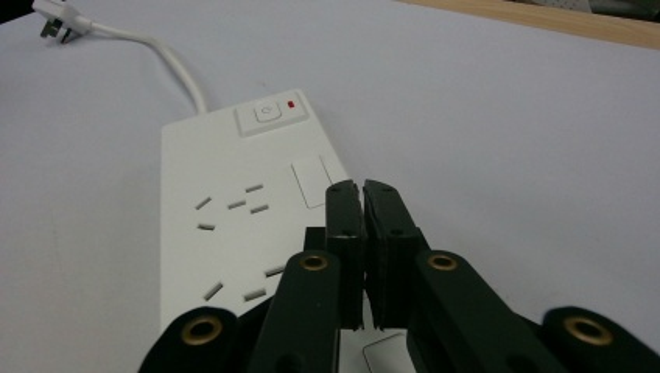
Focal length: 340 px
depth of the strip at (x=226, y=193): 15 centimeters
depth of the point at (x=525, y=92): 22 centimeters
